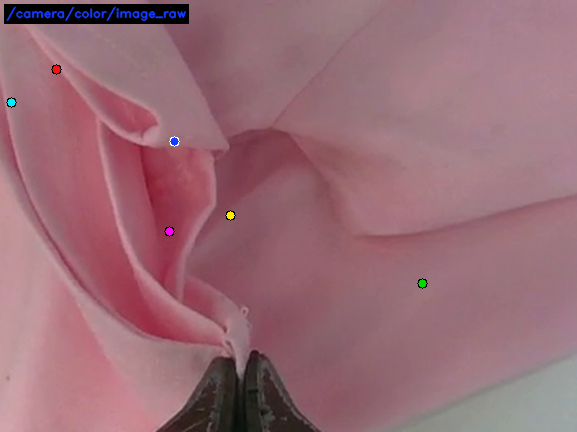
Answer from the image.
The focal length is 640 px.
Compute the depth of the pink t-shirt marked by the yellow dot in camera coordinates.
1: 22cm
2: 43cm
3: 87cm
1
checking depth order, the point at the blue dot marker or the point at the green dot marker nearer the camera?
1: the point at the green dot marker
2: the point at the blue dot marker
2
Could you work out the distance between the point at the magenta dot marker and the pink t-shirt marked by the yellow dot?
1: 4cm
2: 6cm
1
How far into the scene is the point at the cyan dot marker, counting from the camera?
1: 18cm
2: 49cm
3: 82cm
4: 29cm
1
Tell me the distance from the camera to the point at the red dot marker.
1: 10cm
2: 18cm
2
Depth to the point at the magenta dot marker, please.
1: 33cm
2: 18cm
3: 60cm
2
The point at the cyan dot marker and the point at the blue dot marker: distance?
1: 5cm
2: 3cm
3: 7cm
1
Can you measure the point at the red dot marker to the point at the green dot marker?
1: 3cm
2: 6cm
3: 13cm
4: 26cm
3
